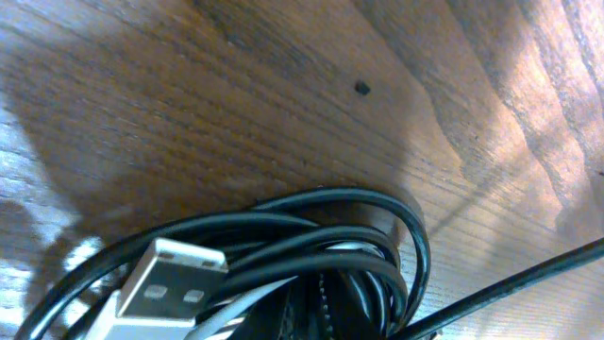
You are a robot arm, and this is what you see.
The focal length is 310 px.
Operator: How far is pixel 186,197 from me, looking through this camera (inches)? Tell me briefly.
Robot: Maybe 2.7 inches.
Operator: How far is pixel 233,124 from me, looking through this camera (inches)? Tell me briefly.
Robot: Maybe 2.5 inches.
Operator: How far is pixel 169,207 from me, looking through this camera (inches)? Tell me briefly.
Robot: Maybe 2.7 inches.
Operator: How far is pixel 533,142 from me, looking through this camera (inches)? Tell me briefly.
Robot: Maybe 4.1 inches.
